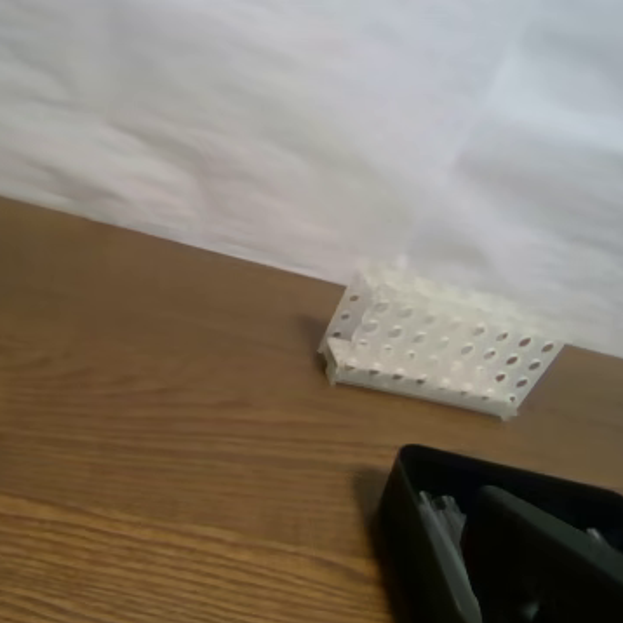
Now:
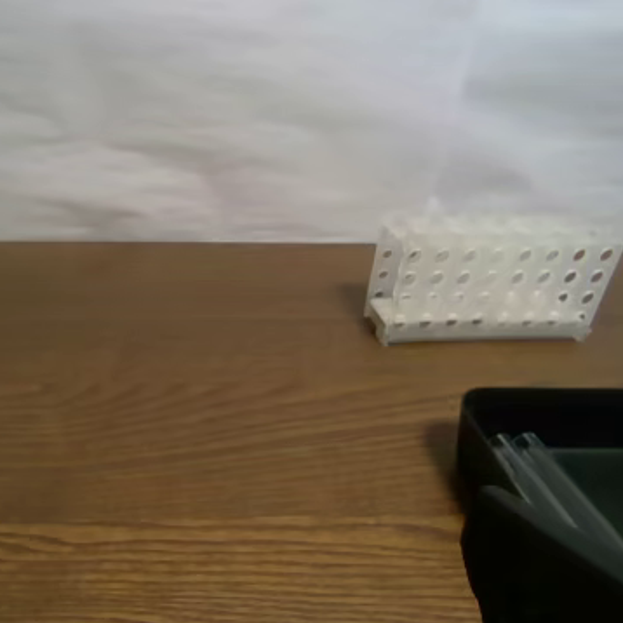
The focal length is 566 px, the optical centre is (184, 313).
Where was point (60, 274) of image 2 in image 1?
[31, 238]
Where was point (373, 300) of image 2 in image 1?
[330, 338]
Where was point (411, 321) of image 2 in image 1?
[362, 366]
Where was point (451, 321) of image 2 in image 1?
[398, 375]
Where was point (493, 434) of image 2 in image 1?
[418, 490]
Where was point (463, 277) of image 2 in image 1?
[419, 337]
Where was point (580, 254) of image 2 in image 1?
[525, 342]
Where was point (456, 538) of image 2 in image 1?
[368, 582]
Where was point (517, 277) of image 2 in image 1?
[466, 349]
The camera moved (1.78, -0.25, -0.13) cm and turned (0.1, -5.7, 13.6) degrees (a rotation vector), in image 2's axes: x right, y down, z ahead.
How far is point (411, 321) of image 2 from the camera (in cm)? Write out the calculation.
Same point in image 1: (362, 366)
Lens distortion: small
Corrected for the turn = (362, 366) rotated by (-0.1, 5.7, -13.6) degrees = (434, 317)
Shift in x = 434 - 411 = 23 px
Pixels from centre = 434 - 184 = 250 px
Depth = (focal length * move right - pixels from centre * move ahead) / shift = (566 * 1.78 - 250 * (-0.13)) / 23 = (1007.48 - (-32.5)) / 23 = 1039.98 / 23 = 45.2 cm
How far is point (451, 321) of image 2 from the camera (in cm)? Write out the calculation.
Same point in image 1: (398, 375)
Lens distortion: small
Corrected for the turn = (398, 375) rotated by (-0.1, 5.7, -13.6) degrees = (474, 318)
Shift in x = 474 - 451 = 23 px
Pixels from centre = 474 - 184 = 290 px
Depth = (focal length * move right - pixels from centre * move ahead) / shift = (566 * 1.78 - 290 * (-0.13)) / 23 = (1007.48 - (-37.7)) / 23 = 1045.18 / 23 = 45.4 cm
